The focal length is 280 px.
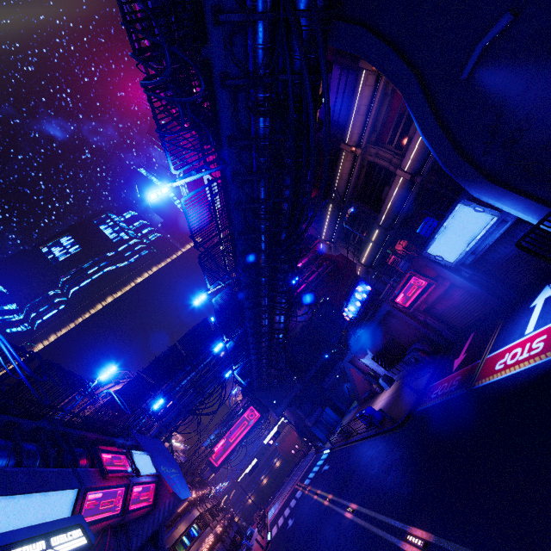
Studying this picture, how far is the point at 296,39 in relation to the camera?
7.82 m

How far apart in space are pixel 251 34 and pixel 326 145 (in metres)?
3.82

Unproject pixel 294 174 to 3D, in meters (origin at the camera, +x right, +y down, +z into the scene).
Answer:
(0.85, -4.44, 12.09)

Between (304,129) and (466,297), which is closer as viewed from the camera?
(304,129)

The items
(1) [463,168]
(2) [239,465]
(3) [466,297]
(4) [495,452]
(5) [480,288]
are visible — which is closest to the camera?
(4) [495,452]

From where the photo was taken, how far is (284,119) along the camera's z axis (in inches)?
407

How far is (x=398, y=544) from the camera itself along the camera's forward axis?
865 cm

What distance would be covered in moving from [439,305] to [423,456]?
31.6 ft

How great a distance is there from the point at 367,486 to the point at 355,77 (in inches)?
960

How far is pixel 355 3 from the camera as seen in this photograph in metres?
9.20

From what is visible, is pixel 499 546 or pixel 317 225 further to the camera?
pixel 317 225

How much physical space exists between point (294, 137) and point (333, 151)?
14293mm

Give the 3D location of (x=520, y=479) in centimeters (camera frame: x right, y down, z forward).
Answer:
(555, 463, 624)

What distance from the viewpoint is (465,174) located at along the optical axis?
9727 millimetres

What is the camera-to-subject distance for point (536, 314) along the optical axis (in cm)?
1070

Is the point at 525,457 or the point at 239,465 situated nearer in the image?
the point at 525,457

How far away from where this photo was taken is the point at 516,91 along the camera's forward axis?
7898 millimetres

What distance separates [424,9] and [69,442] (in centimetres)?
2179

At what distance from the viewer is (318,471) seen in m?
30.0

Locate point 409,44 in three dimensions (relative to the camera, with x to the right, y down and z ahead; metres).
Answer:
(4.32, -7.45, 8.88)

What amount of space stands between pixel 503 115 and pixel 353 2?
6.14 m

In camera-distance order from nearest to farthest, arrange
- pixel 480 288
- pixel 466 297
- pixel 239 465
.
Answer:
1. pixel 480 288
2. pixel 466 297
3. pixel 239 465

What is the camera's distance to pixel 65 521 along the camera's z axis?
6836mm
